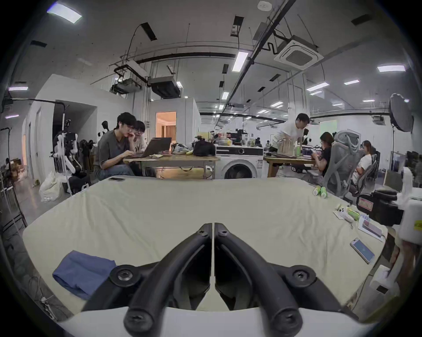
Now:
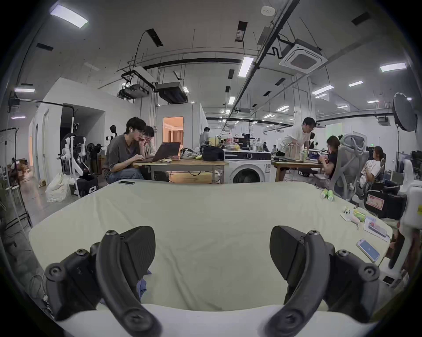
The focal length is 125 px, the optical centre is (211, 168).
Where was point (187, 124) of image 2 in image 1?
[180, 119]
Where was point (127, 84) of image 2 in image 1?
[120, 79]
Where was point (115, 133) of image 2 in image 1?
[107, 129]
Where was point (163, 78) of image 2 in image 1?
[156, 72]
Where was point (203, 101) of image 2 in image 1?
[196, 96]
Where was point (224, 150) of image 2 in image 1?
[215, 145]
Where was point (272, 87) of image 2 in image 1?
[266, 83]
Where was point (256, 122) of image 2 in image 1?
[249, 118]
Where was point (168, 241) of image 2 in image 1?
[154, 240]
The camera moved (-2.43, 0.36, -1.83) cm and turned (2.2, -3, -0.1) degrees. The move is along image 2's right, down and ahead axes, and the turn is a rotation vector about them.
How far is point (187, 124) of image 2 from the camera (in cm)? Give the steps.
Match in image 1: (180, 119)
Lens distortion: small
Without the rotation = (180, 119) rotated by (-2.2, 3, 0.1) degrees = (187, 125)
Shift in y = 125 − 124 = 1 px, too small to triangulate
Depth ≈ 596.1 cm
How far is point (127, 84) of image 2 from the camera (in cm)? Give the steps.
Match in image 1: (120, 79)
Lens distortion: too large to triangulate
Depth ≈ 369.5 cm
